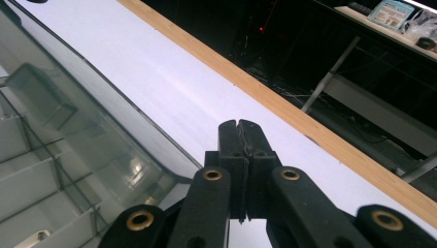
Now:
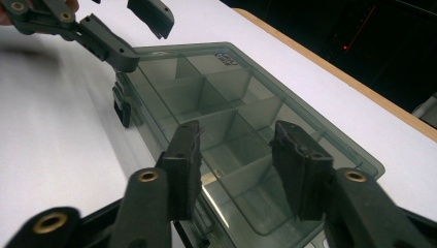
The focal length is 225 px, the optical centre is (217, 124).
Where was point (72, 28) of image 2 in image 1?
moved
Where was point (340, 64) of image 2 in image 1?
[258, 45]
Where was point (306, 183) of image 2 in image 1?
on the gripper
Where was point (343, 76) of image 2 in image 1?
[235, 72]
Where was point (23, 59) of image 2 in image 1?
out of view
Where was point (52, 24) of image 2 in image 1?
out of view
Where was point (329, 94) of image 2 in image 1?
[210, 98]
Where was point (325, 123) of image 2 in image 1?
[169, 152]
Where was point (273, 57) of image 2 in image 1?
[156, 60]
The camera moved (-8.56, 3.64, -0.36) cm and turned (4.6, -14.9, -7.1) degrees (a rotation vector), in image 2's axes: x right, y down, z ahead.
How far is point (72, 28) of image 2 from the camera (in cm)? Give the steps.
Same point in image 1: it moved, so can't triangulate
Depth by eye ~ 14.4 cm
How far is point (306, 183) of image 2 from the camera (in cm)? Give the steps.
Same point in image 1: it moves with the camera, so can't triangulate
Depth by eye ~ 7.6 cm
